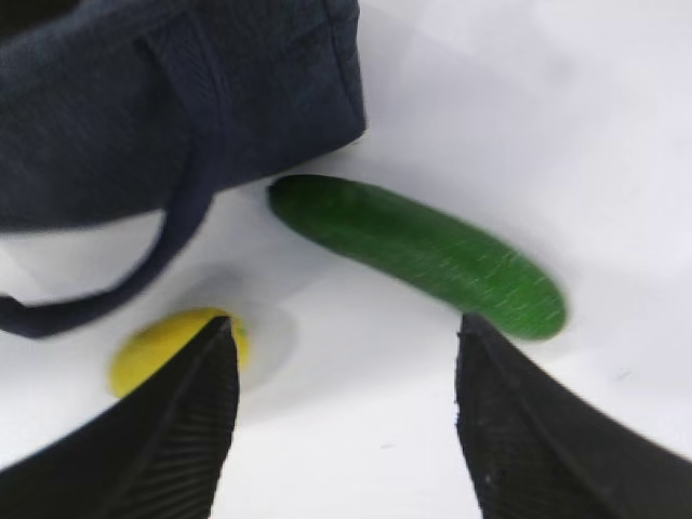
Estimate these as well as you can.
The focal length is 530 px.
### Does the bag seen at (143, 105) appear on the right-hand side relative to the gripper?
nope

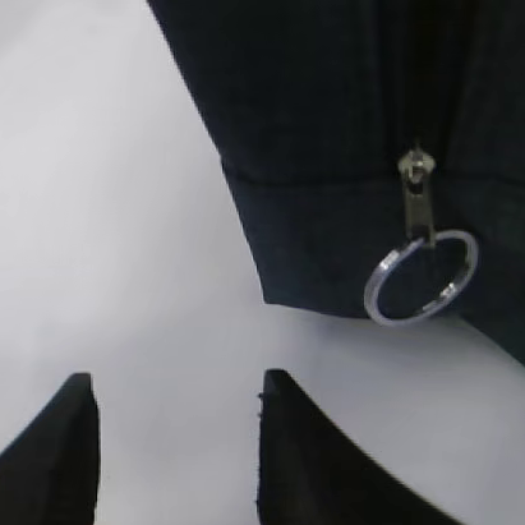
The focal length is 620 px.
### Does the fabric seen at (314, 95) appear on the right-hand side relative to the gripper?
yep

